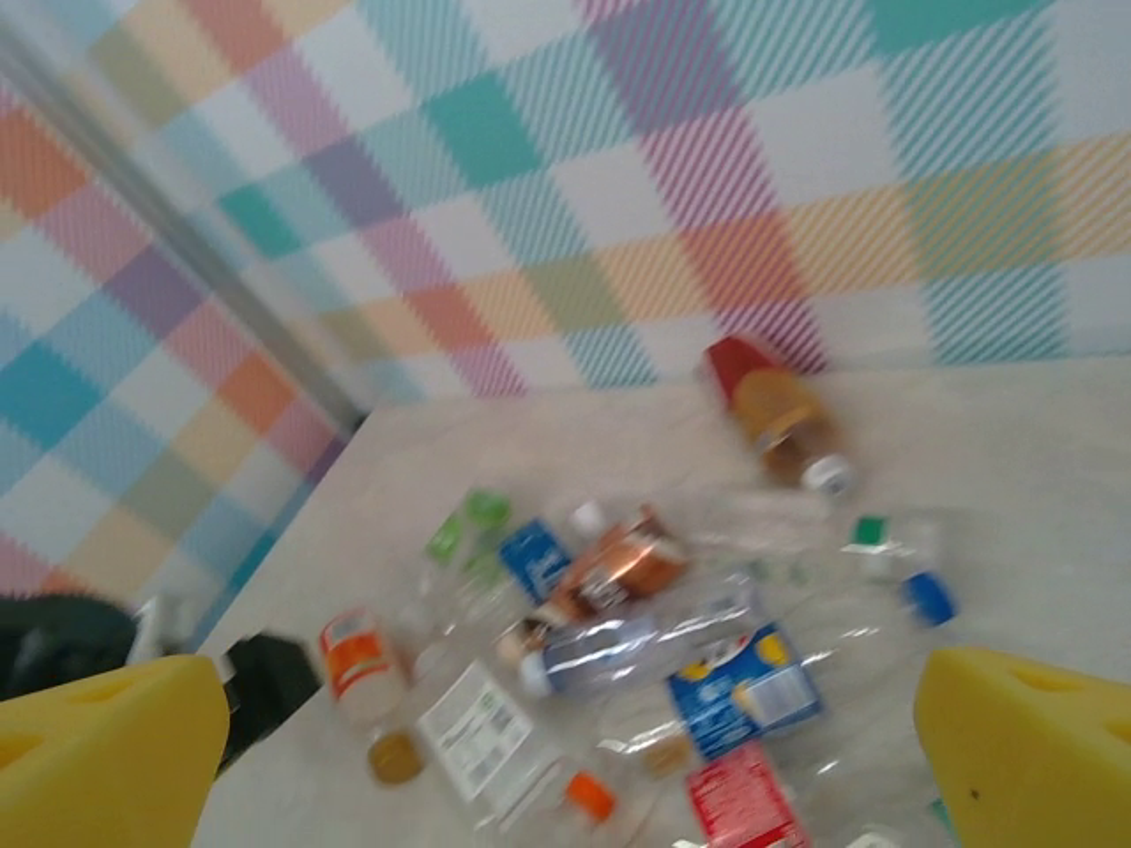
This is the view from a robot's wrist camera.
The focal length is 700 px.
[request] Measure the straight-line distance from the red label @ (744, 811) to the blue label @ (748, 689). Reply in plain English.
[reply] Just about 6.7 cm.
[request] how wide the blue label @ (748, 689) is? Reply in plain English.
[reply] 7.5 cm
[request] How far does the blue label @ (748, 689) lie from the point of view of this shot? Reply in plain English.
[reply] It's 40.1 cm away.
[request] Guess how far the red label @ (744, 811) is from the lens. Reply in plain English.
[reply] Looks like 35.4 cm.
